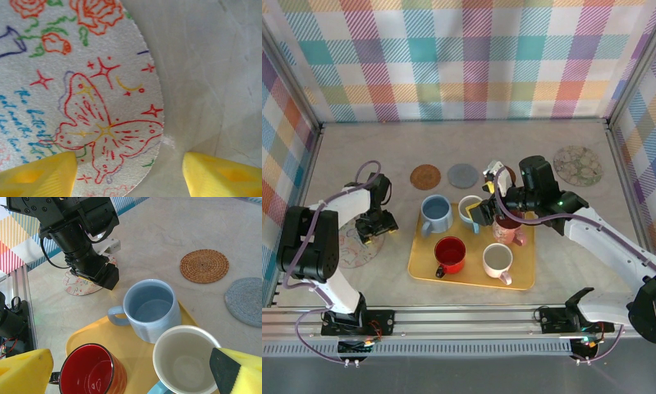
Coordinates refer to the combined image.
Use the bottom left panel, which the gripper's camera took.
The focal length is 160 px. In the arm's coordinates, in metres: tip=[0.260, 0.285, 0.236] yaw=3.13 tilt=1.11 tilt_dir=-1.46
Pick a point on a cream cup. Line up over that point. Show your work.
Cream cup: at (186, 359)
Where the gripper would land: (158, 386)
Error right in the image: about 0.044 m
Error up in the image: about 0.050 m
Image right, in the arm's axes = (cos(yaw), sin(yaw)) = (cos(3.13), sin(3.13)) = (-1.000, 0.012)
Image up, in the arm's axes = (-sin(yaw), cos(yaw)) = (-0.012, -1.000)
Move = error right * image right + error up * image up = 0.044 * (-1.000, 0.012) + 0.050 * (-0.012, -1.000) = (-0.045, -0.049) m
Target = tip + move = (0.260, 0.285) + (-0.045, -0.049) = (0.215, 0.236) m
Distance to move = sqrt((-0.045)^2 + (-0.049)^2) = 0.067 m
Already lined up (within 0.02 m)? 0.067 >= 0.02, so no
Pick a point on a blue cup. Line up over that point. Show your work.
Blue cup: at (152, 308)
Where the gripper would land: (158, 386)
Error right in the image: about -0.004 m
Error up in the image: about 0.160 m
Image right, in the arm's axes = (cos(yaw), sin(yaw)) = (cos(3.13), sin(3.13)) = (-1.000, 0.012)
Image up, in the arm's axes = (-sin(yaw), cos(yaw)) = (-0.012, -1.000)
Move = error right * image right + error up * image up = -0.004 * (-1.000, 0.012) + 0.160 * (-0.012, -1.000) = (0.002, -0.160) m
Target = tip + move = (0.260, 0.285) + (0.002, -0.160) = (0.262, 0.125) m
Distance to move = sqrt(0.002^2 + (-0.160)^2) = 0.160 m
Already lined up (within 0.02 m)? 0.160 >= 0.02, so no
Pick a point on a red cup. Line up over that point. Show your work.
Red cup: at (88, 371)
Where the gripper would land: (158, 386)
Error right in the image: about -0.135 m
Error up in the image: about 0.038 m
Image right, in the arm's axes = (cos(yaw), sin(yaw)) = (cos(3.13), sin(3.13)) = (-1.000, 0.012)
Image up, in the arm's axes = (-sin(yaw), cos(yaw)) = (-0.012, -1.000)
Move = error right * image right + error up * image up = -0.135 * (-1.000, 0.012) + 0.038 * (-0.012, -1.000) = (0.135, -0.040) m
Target = tip + move = (0.260, 0.285) + (0.135, -0.040) = (0.395, 0.245) m
Distance to move = sqrt(0.135^2 + (-0.040)^2) = 0.141 m
Already lined up (within 0.02 m)? 0.141 >= 0.02, so no
